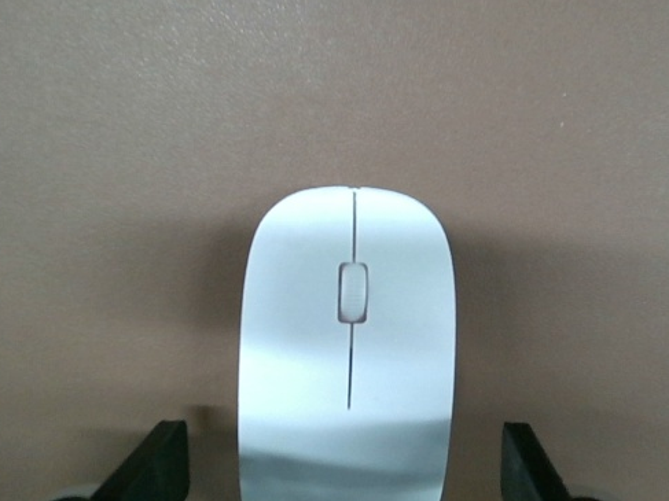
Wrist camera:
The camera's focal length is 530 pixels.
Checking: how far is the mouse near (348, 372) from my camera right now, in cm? 13.9 cm
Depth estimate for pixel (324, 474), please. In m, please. 0.146 m
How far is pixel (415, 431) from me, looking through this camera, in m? 0.142 m
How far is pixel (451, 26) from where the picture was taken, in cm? 14.8 cm
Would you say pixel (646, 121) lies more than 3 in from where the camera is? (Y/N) Y
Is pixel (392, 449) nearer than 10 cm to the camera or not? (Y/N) N
